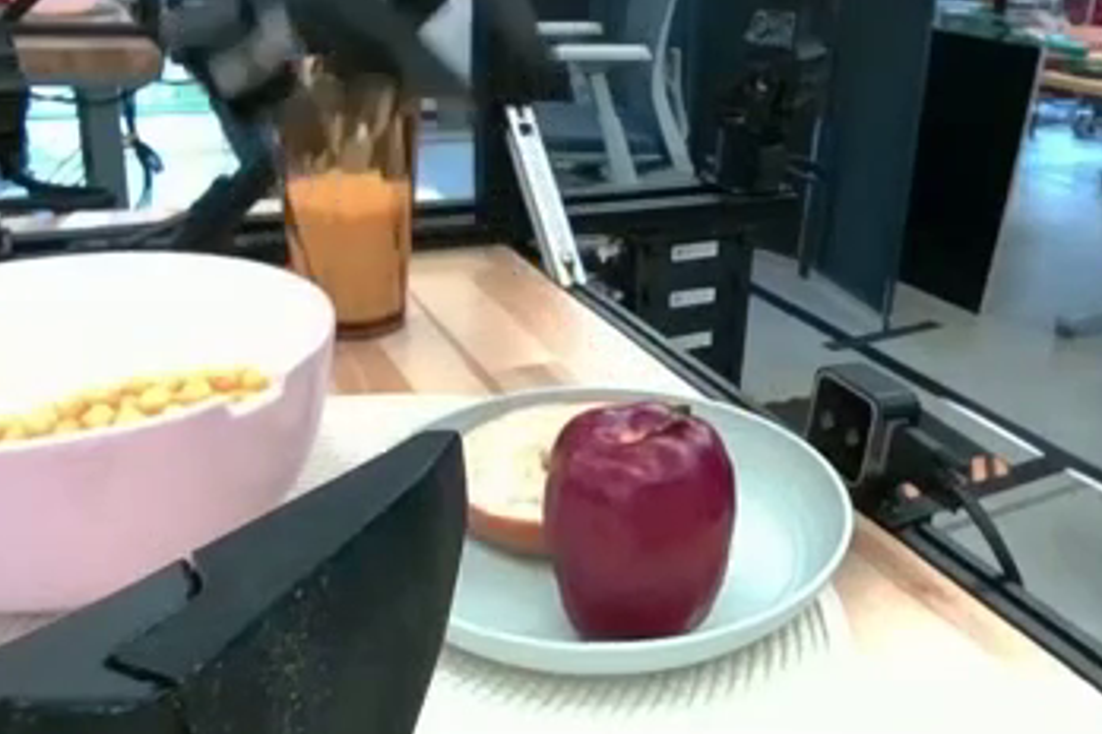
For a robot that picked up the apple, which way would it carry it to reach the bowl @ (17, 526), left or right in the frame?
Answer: left
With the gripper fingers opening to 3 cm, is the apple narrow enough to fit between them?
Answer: no
